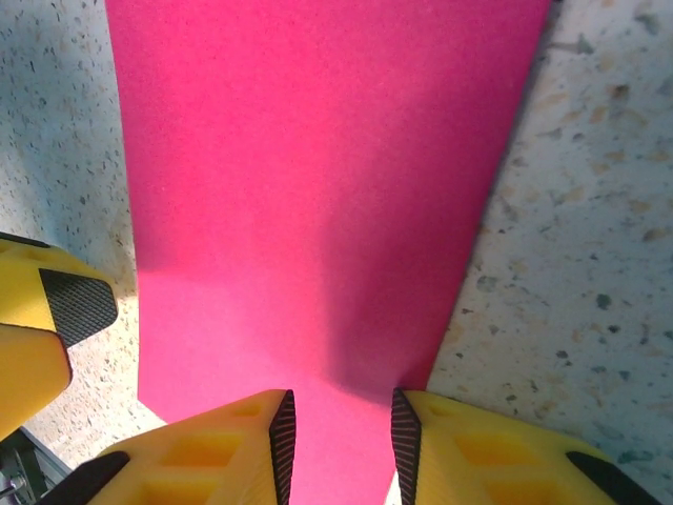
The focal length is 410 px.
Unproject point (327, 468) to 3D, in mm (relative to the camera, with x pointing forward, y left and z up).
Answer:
(113, 3, -58)

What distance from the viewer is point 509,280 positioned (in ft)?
0.233

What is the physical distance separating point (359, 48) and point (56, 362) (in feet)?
0.322

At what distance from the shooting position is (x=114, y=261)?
0.496 ft

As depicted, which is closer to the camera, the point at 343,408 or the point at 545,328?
the point at 545,328

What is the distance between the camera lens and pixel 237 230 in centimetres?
10.3

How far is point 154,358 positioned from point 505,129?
141 mm

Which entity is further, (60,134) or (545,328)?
(60,134)

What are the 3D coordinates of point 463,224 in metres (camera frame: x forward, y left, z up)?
(0.071, -0.022, 0.006)

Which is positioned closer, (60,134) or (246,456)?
(246,456)

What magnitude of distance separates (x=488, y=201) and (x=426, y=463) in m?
0.043

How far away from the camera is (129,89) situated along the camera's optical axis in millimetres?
112

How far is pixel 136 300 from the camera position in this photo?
5.92 inches

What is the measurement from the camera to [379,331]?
0.088 metres

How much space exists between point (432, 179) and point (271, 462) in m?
0.055

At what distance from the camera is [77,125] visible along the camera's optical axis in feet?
0.454

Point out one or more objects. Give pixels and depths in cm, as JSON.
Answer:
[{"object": "paper", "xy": [315, 189], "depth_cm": 8.5}]

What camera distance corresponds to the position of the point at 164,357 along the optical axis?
5.76 inches
